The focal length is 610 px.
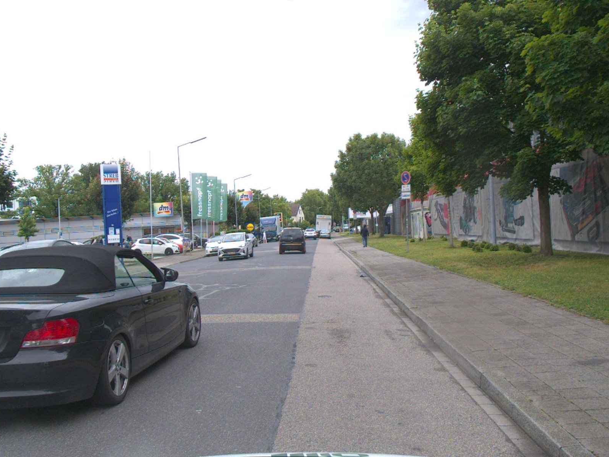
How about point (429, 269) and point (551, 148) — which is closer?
point (551, 148)

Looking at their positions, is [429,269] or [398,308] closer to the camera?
[398,308]

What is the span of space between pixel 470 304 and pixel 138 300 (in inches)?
259

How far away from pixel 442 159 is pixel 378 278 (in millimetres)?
4585

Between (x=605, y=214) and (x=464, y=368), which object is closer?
(x=464, y=368)

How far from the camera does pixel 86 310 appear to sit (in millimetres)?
4925

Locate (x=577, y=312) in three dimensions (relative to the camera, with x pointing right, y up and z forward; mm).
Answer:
(3944, -1160, 9007)

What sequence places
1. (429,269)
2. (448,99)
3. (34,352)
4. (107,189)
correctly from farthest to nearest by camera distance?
(107,189) > (429,269) > (448,99) > (34,352)

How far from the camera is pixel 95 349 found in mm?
4982

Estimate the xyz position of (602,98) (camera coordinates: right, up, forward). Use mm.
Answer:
(5831, 2418, 12188)

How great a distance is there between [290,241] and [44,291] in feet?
111

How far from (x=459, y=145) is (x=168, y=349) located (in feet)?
43.8

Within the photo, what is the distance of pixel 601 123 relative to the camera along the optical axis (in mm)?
10401

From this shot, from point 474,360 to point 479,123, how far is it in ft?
38.1

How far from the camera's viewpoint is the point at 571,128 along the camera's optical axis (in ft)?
35.0

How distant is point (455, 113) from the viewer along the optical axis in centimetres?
1762

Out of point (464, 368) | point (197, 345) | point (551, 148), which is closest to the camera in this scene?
point (464, 368)

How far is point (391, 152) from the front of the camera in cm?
6093

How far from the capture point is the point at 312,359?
727cm

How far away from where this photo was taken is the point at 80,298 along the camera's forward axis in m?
5.00

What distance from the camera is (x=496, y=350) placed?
7.13 m

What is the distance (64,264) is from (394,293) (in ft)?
31.0

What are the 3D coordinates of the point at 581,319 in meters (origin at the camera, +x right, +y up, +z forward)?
(3.77, -1.18, 8.50)
